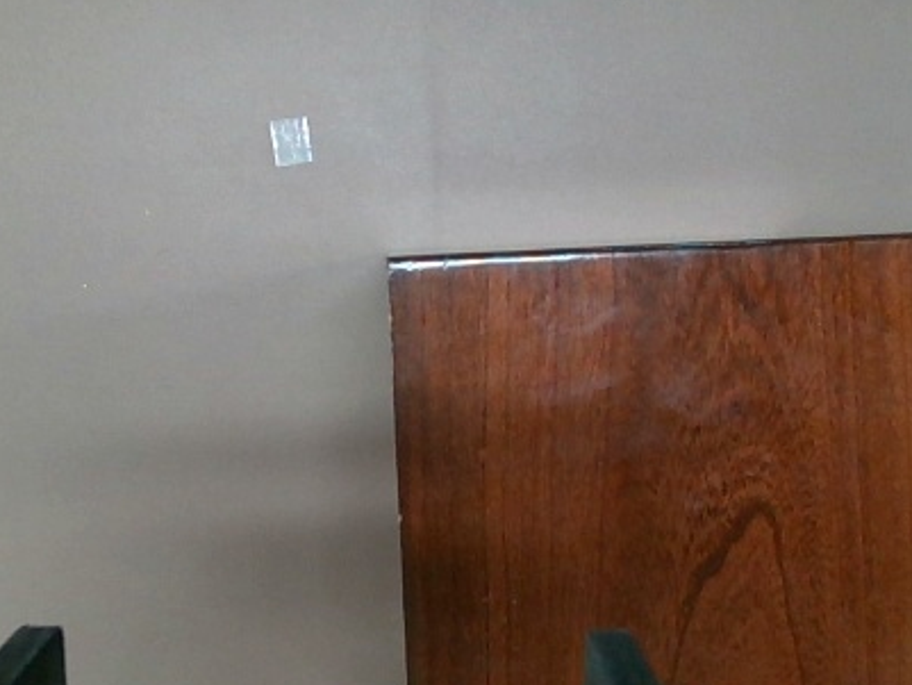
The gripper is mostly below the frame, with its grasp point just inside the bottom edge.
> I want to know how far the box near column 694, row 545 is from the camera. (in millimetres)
385 millimeters.
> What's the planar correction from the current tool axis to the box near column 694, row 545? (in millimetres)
You'd move 147 millimeters to the right and 53 millimeters down.
